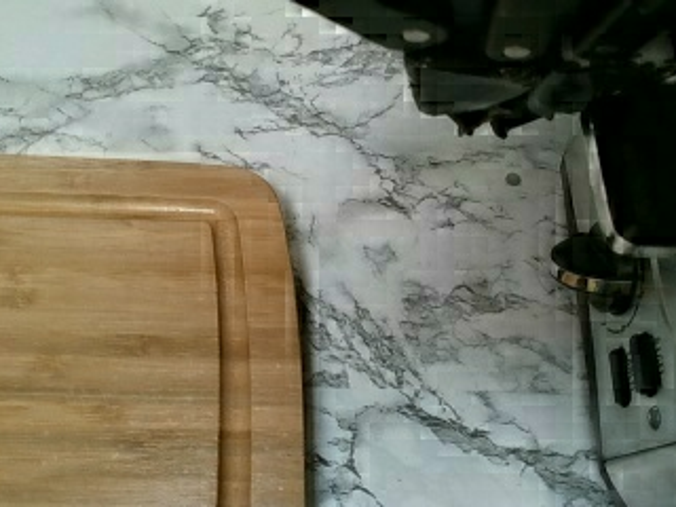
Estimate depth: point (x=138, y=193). The distance between the lens and point (x=138, y=193) is 0.237 m.
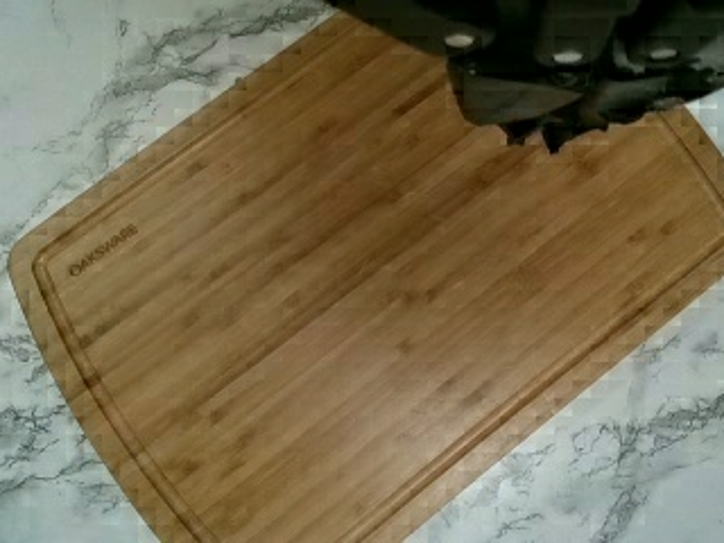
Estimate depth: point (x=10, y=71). The distance between the lens and point (x=10, y=71) is 0.510 m.
